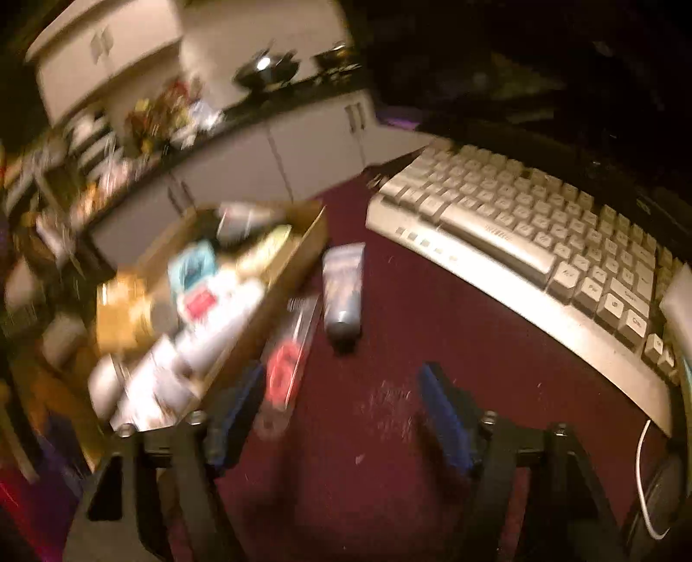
Input: What's the camera depth reading for the spot at (274, 439)? Roughly is fine. Say it as you would aloud.
Output: fifteen centimetres
Input: What depth would a depth sensor at the camera report for the spot at (313, 170)? Roughly is fine. Say it as you would aloud.
Output: one hundred one centimetres
Input: Which sits in front relative to the camera, the spot at (551, 214) or the spot at (386, 161)?
Output: the spot at (551, 214)
